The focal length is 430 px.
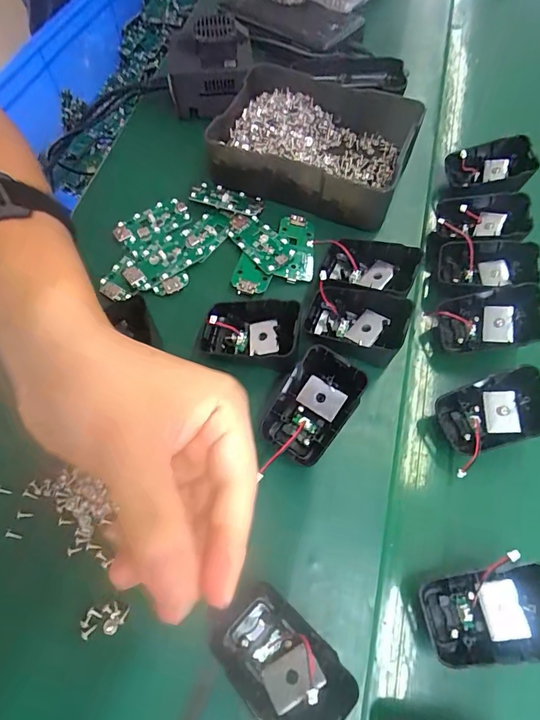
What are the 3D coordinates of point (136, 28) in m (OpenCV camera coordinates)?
(-0.241, -0.599, 0.780)

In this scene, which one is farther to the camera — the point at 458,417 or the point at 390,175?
the point at 390,175

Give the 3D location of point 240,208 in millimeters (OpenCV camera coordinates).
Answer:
(-25, -128, 365)

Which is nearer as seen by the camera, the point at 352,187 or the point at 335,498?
the point at 335,498

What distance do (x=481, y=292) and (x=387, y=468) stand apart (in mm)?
148

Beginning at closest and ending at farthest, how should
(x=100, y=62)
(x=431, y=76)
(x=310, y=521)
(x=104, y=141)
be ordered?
(x=310, y=521) < (x=431, y=76) < (x=104, y=141) < (x=100, y=62)

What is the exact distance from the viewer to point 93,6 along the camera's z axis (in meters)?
0.803

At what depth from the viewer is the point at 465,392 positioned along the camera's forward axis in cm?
29.9

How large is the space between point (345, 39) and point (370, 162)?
0.546 feet

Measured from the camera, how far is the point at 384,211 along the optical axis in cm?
34.3

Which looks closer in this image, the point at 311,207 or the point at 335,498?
the point at 335,498

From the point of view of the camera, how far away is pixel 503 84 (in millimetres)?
923

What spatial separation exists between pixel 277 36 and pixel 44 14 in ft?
2.196

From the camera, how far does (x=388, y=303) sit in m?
0.298

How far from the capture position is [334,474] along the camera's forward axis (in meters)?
0.278

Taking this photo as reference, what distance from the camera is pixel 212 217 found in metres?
0.368

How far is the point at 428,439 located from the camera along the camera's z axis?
31.4cm

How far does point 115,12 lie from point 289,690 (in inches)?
40.06

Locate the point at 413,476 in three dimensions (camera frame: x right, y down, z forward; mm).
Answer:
(96, 78, 289)

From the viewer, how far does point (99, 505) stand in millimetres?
266

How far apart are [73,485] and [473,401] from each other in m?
0.269

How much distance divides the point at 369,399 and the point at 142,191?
1.078ft

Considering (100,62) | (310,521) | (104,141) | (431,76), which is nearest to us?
(310,521)
